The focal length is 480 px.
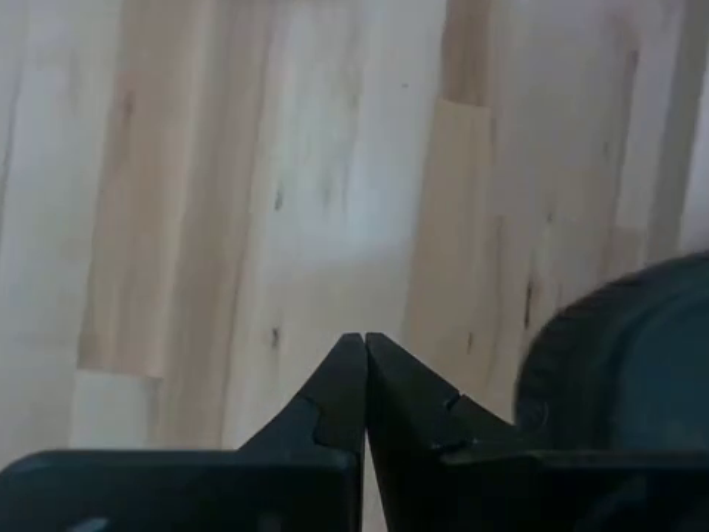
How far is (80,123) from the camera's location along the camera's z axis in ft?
0.779

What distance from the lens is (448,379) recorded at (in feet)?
0.973

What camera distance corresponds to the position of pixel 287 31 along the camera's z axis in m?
0.263

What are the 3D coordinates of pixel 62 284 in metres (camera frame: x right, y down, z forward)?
(-0.153, 0.010, 0.238)

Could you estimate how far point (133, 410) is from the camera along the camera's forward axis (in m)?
0.250

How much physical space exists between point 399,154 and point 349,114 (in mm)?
37

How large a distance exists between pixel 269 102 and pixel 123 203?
96mm

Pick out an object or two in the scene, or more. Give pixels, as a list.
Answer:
- slide (671, 368)

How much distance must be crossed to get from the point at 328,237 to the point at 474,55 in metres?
0.140

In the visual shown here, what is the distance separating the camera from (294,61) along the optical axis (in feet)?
0.868

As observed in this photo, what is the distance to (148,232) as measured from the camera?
24.8 cm

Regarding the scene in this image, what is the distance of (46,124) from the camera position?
23.3 cm

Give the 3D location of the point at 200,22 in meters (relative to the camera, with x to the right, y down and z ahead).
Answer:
(-0.083, -0.130, 0.251)

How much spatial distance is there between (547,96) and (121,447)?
323 millimetres

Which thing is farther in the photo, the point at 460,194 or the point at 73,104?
the point at 460,194

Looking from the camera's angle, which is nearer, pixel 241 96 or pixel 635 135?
pixel 241 96

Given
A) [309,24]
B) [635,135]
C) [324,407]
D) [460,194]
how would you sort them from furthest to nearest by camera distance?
[635,135], [460,194], [309,24], [324,407]

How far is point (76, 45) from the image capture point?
235 millimetres
